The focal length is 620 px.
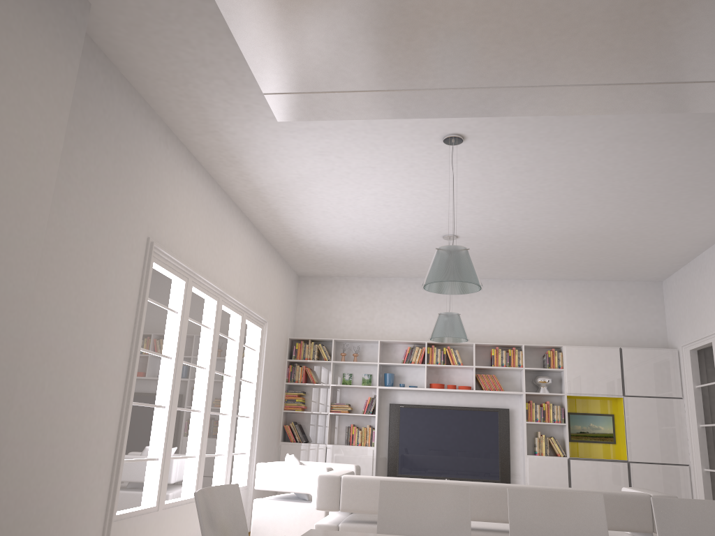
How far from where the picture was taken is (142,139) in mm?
4632

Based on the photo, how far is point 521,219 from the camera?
6747mm

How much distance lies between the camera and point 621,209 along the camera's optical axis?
631cm

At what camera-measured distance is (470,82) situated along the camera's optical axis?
12.8 feet

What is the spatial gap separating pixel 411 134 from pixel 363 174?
0.93 metres

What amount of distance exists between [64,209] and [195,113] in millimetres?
1488

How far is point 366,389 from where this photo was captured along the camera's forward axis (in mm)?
8961

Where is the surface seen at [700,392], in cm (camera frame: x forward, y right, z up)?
(774, 429, -172)

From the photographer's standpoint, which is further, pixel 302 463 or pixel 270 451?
pixel 270 451

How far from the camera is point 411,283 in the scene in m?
9.42

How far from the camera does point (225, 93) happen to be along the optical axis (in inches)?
178

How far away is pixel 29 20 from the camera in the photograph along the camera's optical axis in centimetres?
310

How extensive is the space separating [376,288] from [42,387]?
6.31 meters

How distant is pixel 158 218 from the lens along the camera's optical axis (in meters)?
4.90

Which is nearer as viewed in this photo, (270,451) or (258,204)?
(258,204)

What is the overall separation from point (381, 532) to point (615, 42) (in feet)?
9.60

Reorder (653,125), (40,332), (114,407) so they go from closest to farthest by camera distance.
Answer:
(40,332) → (114,407) → (653,125)

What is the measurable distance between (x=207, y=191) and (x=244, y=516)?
3865mm

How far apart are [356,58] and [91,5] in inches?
62.4

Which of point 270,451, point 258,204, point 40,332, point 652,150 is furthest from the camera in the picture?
point 270,451

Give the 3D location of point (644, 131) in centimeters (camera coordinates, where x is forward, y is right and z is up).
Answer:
(476, 220, 95)

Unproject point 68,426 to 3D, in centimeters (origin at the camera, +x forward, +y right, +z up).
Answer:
(375, -175, -104)

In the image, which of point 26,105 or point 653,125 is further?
point 653,125
